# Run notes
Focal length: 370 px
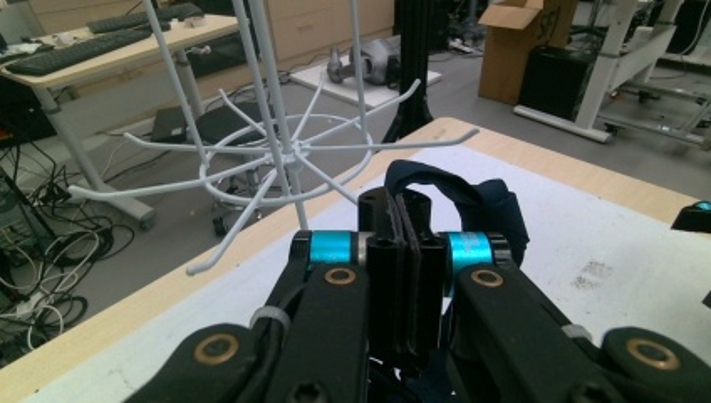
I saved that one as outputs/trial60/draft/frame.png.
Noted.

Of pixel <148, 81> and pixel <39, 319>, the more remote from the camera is pixel <148, 81>.
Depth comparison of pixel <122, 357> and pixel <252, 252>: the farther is pixel <252, 252>.
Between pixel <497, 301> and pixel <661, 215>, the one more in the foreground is pixel <497, 301>.
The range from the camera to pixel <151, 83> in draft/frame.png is 1644 mm.
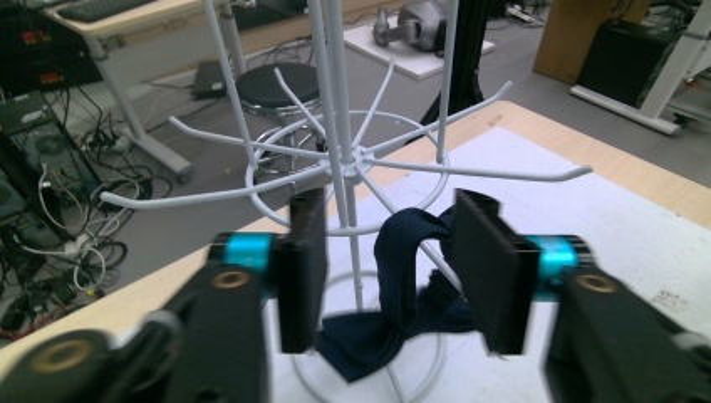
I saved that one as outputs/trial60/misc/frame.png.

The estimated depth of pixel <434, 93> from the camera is 1971 mm.
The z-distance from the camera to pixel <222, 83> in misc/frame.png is 2036 mm.
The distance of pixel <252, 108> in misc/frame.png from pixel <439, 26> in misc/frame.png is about 1453 mm.
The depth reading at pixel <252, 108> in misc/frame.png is 1112 mm.
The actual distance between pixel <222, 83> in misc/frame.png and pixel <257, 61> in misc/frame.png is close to 399 mm.
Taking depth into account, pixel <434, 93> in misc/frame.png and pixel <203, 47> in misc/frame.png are 1178 mm apart.
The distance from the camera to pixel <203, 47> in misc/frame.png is 1677 mm.
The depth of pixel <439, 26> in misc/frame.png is 2085 mm.
